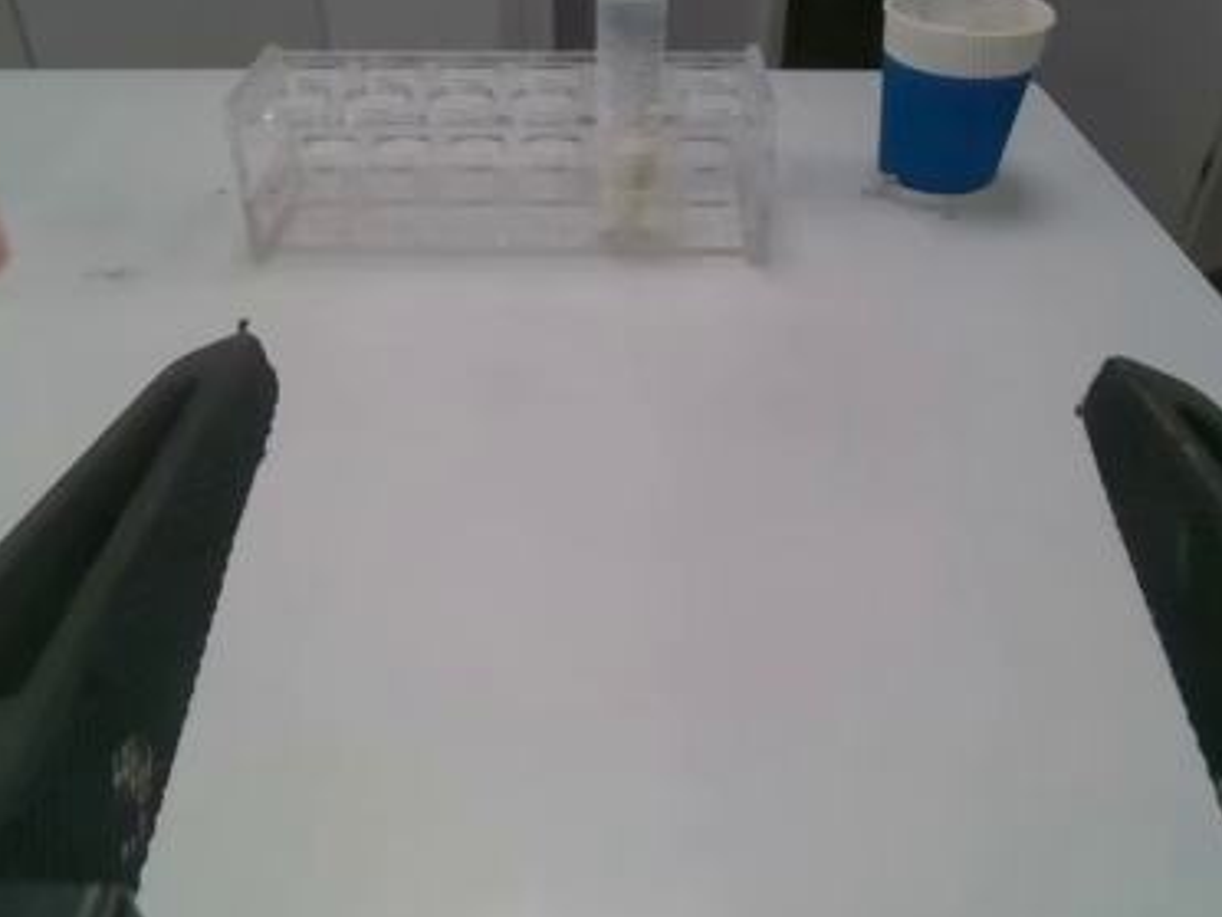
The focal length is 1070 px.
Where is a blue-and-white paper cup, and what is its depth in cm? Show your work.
Pixel: (960, 67)
Opposite edges: (884, 85), (1022, 91)
Size in pixels = sqrt((1022 - 884)^2 + (91 - 85)^2) = 138 px
True size: about 6.2 cm
Depth = focal length * true size / size in pixels = 1070 * 6.2 / 138 = 48.1 cm
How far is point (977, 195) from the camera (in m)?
0.536
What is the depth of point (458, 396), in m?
0.409
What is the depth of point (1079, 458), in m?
0.379
